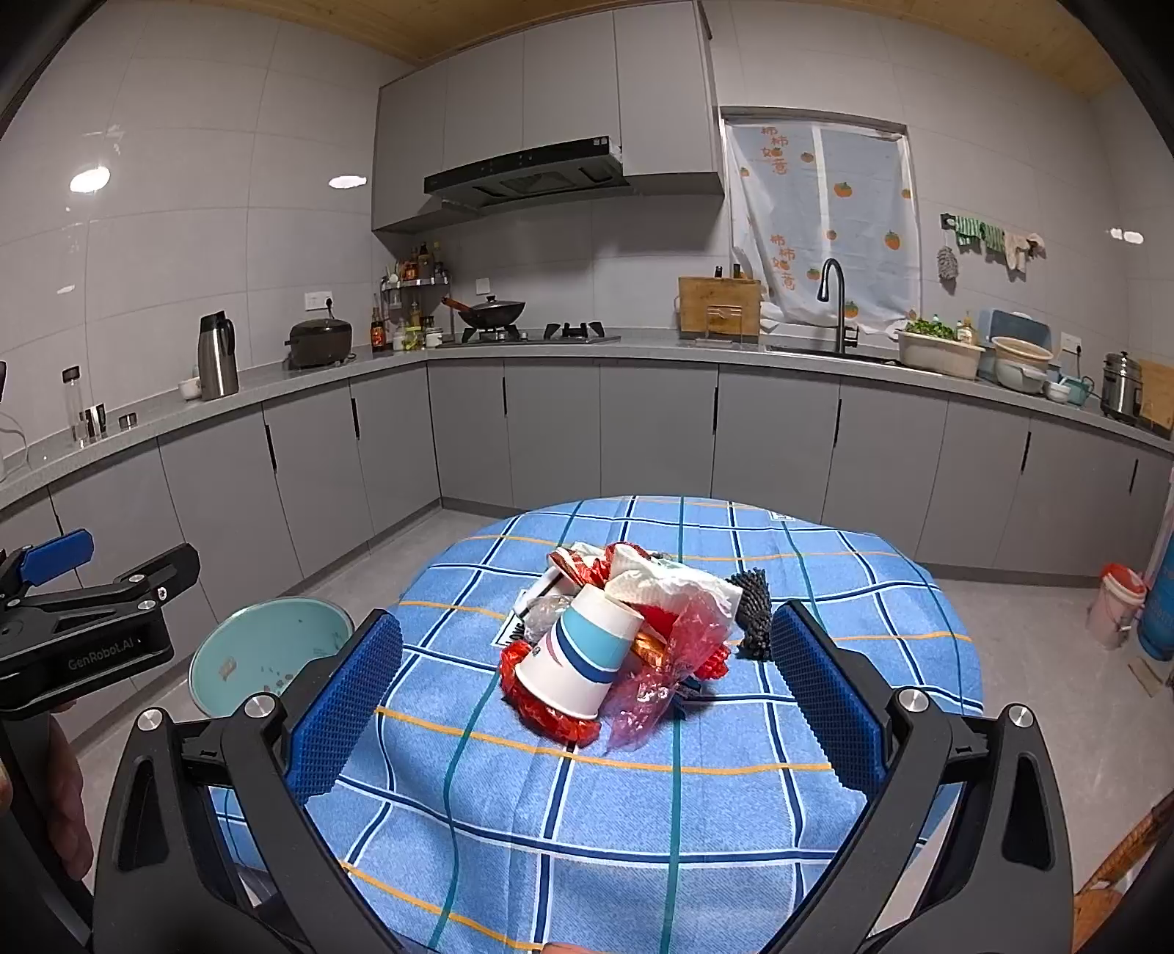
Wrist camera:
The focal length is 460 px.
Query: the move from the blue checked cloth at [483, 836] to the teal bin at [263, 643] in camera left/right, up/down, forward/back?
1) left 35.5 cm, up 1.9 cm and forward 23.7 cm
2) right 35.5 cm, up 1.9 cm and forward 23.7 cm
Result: 1) left 35.5 cm, up 1.9 cm and forward 23.7 cm
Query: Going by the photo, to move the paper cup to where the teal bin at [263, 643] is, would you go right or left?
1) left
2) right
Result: 1) left
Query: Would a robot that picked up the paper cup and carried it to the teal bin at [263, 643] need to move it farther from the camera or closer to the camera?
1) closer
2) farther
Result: 2) farther
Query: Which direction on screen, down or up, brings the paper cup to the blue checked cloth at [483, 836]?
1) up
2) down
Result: 2) down
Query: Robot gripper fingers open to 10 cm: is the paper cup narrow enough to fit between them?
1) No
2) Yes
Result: 2) Yes
